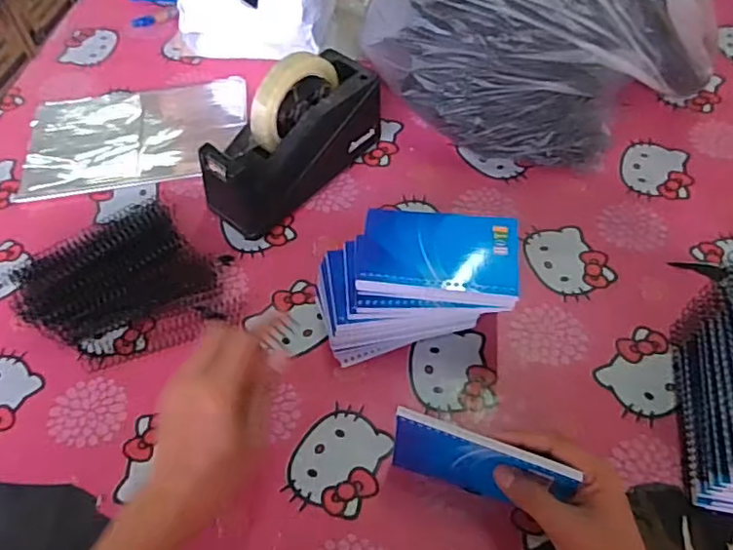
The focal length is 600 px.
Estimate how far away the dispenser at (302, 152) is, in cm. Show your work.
Opposite edges: (212, 212), (370, 70)
Actual size ≈ 21.7 cm
Apparent size = √((370 − 212)² + (212 − 70)²) = 212 px
Distance from the camera = focal length × actual size ÷ apparent size = 600 × 21.7 ÷ 212 = 61.4 cm
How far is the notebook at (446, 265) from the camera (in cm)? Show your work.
Opposite edges: (355, 253), (519, 264)
Actual size ≈ 13.9 cm
Apparent size = √((519 − 355)² + (264 − 253)²) = 164 px
Distance from the camera = focal length × actual size ÷ apparent size = 600 × 13.9 ÷ 164 = 50.9 cm
